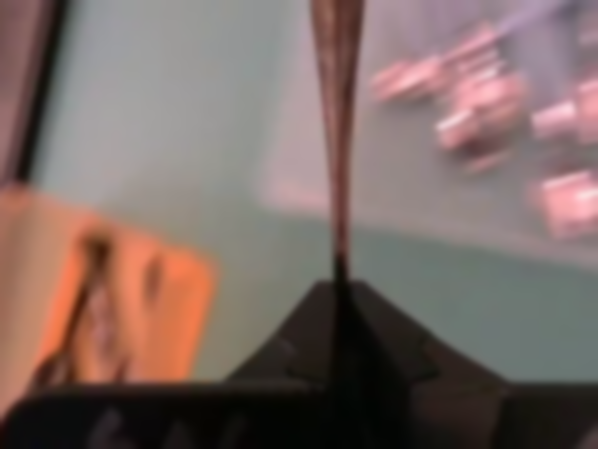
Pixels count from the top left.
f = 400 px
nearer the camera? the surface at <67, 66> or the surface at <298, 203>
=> surface at <298, 203>
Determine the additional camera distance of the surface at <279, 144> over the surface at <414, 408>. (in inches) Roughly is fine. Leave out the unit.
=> 10
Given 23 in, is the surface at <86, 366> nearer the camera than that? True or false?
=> true
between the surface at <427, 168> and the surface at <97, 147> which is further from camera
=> surface at <97, 147>
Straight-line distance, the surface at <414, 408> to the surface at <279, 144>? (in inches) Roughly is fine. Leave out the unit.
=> 10
